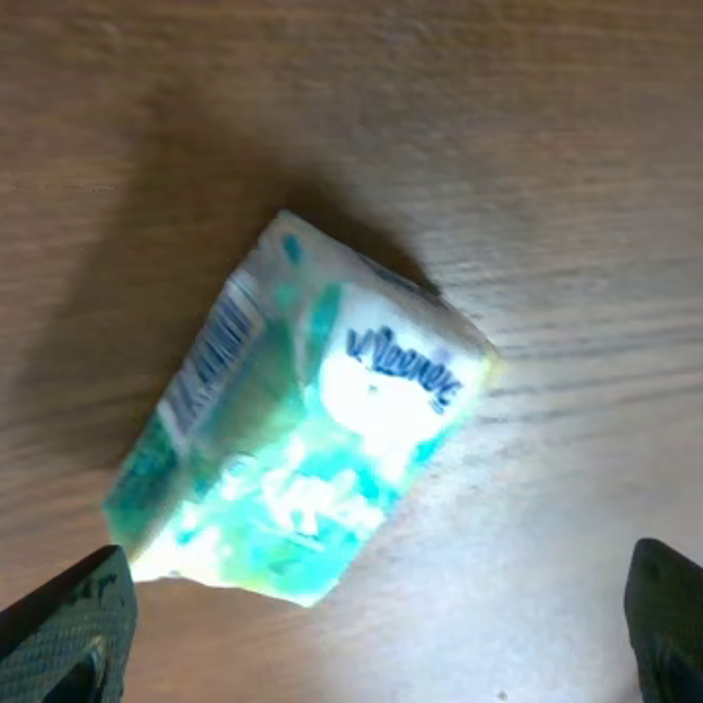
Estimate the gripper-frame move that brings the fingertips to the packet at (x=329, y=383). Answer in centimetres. left: 0.8 centimetres, up: 2.2 centimetres, forward: 2.0 centimetres
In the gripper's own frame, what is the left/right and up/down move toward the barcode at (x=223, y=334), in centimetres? left: 2.9 centimetres, up: 2.4 centimetres
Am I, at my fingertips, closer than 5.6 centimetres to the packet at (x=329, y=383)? yes
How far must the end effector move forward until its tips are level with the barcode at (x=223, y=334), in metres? 0.036 metres
